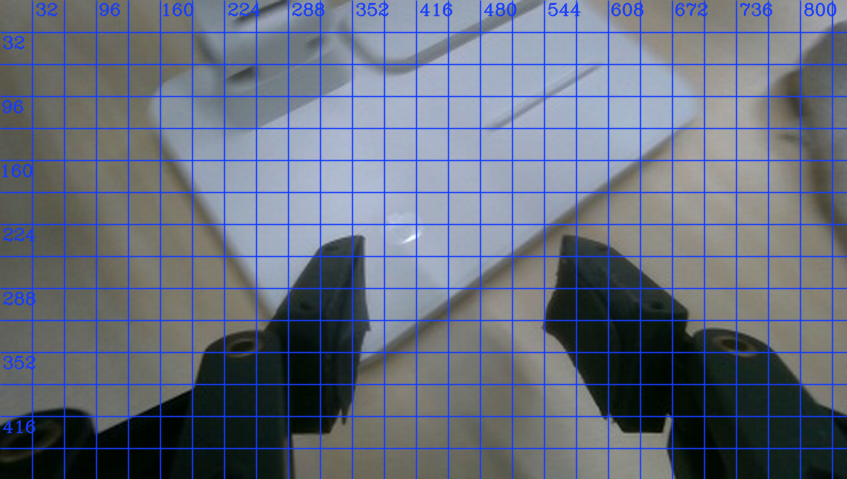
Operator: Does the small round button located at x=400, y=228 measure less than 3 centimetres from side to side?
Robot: Yes
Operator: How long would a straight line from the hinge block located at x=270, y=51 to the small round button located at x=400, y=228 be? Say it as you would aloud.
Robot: Seven centimetres
